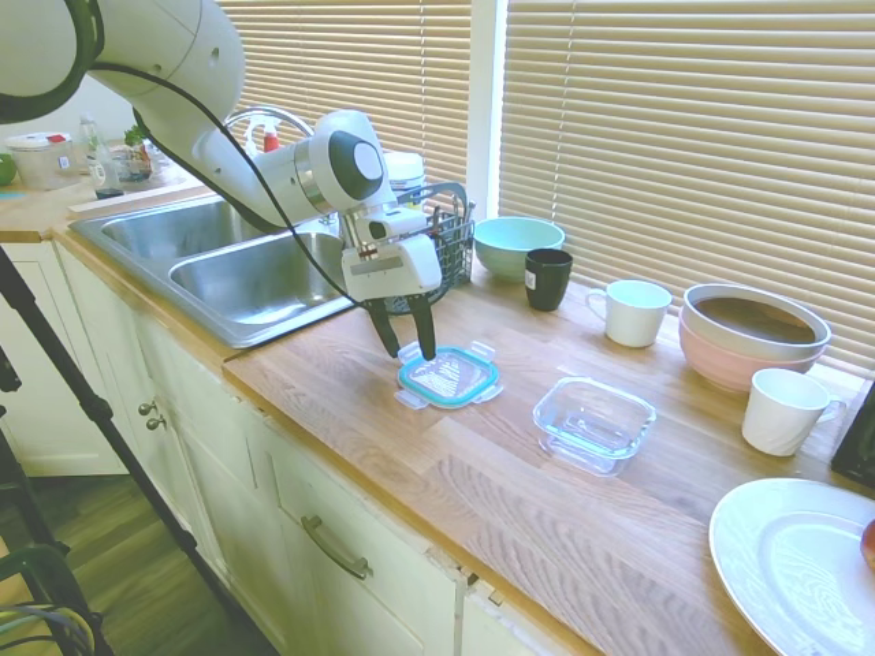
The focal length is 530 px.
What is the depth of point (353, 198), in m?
0.639
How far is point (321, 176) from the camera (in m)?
0.614
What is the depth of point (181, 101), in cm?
43.1
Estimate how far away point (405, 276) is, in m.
0.708
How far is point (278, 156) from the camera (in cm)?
63.3
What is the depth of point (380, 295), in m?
0.810
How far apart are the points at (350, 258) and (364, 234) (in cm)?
9.9
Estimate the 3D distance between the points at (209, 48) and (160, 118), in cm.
8.2
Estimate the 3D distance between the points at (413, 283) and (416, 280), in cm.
1.0
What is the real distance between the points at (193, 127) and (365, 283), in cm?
35.7
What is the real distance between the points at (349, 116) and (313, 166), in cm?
11.6
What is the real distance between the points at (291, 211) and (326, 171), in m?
0.074
